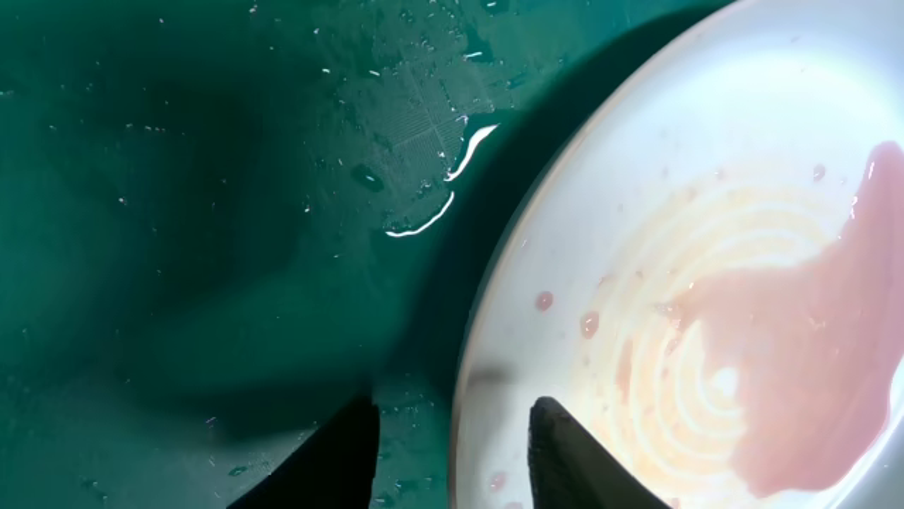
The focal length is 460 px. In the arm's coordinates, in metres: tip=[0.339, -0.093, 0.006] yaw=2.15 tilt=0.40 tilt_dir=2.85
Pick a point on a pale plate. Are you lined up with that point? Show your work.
Pale plate: pixel (764, 99)
Going straight down, the gripper lands at: (436, 395)
Error right in the image ≈ 0.083 m
Error up in the image ≈ 0.068 m
Image right, in the arm's axes = (cos(yaw), sin(yaw)) = (cos(2.15), sin(2.15)) = (-0.547, 0.837)
Image up, in the arm's axes = (-sin(yaw), cos(yaw)) = (-0.837, -0.547)
Move = error right · image right + error up · image up = 0.083 · (-0.547, 0.837) + 0.068 · (-0.837, -0.547) = (-0.102, 0.032) m
New position = tip + move = (0.339, -0.093) + (-0.102, 0.032) = (0.237, -0.061) m
Distance to move = √((-0.102)² + 0.032²) = 0.107 m
Lined up (within 0.02 m)? 0.107 ≥ 0.02, so no
